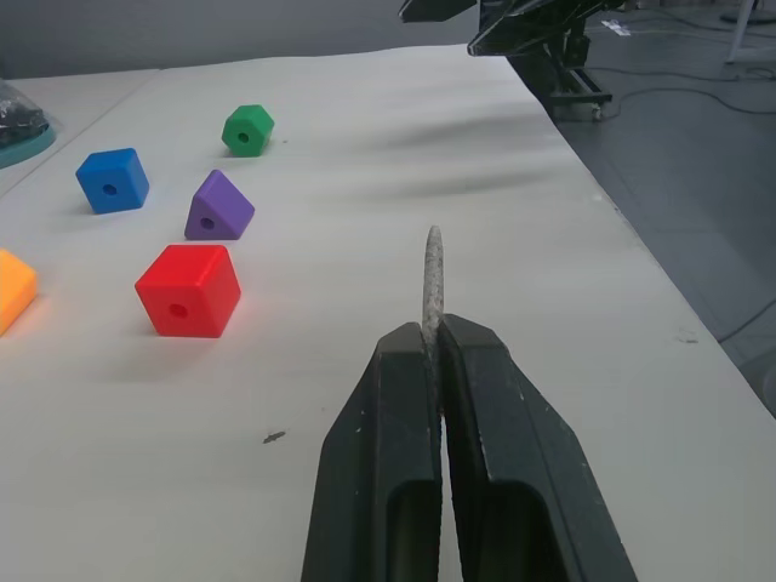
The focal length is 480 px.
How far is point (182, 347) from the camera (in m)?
0.20
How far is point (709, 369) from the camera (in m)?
0.17
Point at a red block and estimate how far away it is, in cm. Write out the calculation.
Location: (188, 290)
Endpoints: (137, 291), (240, 291)
Span in pixels = 240 - 137 = 103 px
Real span: about 4.2 cm
Depth = focal length * real span / span in pixels = 480 * 4.2 / 103 = 19.6 cm
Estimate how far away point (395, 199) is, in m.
0.28
